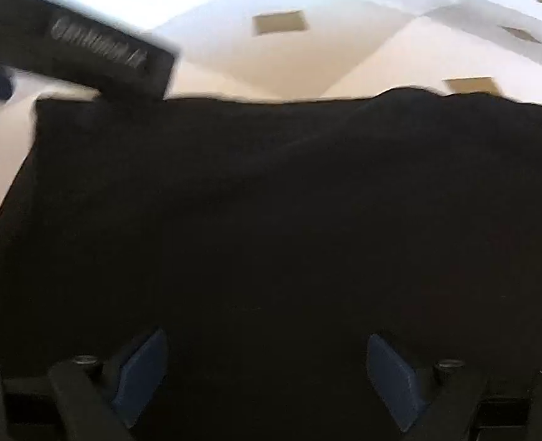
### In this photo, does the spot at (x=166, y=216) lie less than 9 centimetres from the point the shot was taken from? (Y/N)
N.

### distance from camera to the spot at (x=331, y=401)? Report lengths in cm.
13.3 centimetres.

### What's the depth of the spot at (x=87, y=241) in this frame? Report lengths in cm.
19.1 centimetres.

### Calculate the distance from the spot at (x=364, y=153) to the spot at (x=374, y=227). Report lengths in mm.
42 millimetres.

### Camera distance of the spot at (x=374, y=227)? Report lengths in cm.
18.9 centimetres.

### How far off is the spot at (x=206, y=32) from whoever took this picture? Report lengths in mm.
354 millimetres.

